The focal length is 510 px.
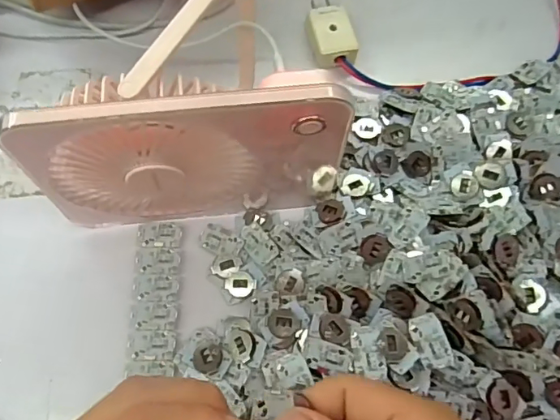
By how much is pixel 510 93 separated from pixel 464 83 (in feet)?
0.113

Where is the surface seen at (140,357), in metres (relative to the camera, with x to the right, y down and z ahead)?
(-0.088, 0.092, 0.322)

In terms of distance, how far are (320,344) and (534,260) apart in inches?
5.89

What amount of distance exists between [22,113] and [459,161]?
10.84 inches

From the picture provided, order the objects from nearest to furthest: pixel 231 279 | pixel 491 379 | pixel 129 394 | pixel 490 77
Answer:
pixel 129 394 → pixel 491 379 → pixel 231 279 → pixel 490 77

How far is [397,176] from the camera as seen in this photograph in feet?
1.210

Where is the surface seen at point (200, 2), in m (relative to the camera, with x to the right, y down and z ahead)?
(-0.041, -0.107, 0.260)

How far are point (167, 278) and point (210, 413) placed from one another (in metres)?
0.146

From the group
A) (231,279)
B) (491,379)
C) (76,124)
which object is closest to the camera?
(76,124)

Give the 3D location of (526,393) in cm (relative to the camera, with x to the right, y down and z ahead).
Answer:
(13.9, 10.4, 30.2)

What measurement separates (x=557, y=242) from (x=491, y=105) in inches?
4.49

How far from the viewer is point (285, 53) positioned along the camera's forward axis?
1.379 ft

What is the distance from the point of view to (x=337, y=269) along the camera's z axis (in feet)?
1.089

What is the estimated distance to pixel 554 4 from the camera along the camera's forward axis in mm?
433

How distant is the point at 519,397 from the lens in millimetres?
300

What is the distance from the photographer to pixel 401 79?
1.345 feet

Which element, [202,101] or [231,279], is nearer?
[202,101]

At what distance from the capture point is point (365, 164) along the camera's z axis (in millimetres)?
372

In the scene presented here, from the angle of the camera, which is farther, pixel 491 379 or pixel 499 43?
pixel 499 43

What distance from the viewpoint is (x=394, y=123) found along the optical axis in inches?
14.97

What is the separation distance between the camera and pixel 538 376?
0.986 ft

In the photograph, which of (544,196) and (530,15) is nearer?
(544,196)

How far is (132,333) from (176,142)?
0.127 m
